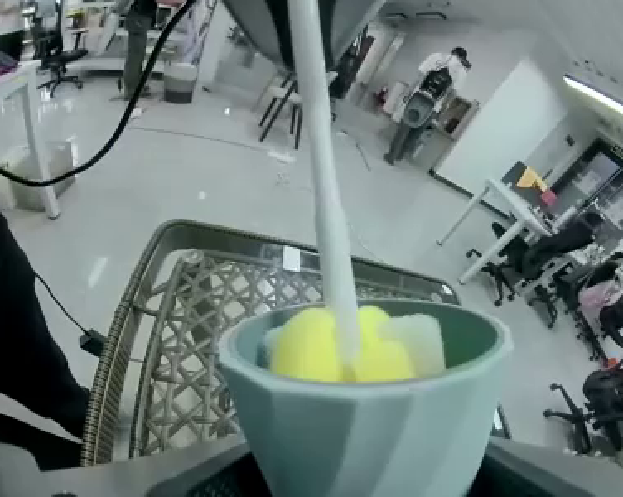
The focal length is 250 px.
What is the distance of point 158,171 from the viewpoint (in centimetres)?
158.9

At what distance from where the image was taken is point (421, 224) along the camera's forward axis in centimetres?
220.8

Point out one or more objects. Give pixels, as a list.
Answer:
- pale green cup [367, 436]

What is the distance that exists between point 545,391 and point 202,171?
117.68 inches

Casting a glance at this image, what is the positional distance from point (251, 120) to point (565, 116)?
452.2 centimetres

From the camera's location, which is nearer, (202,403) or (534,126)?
(202,403)

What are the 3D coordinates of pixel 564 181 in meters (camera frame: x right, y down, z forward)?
(4.510, -1.597, 3.249)

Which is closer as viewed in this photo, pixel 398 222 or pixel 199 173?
pixel 199 173

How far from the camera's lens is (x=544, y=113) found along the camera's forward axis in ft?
8.837

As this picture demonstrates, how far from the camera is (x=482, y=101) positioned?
112.64 inches

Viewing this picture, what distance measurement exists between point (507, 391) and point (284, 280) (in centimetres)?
163.6

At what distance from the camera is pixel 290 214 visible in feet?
5.361

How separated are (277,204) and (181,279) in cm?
135.7

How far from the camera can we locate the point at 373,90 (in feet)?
15.866

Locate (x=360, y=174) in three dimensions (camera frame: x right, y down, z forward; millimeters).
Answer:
(465, -749, 2500)

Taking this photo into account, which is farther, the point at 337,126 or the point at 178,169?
the point at 337,126

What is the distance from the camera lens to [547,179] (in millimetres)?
3420

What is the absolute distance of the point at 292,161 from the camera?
219.1 centimetres
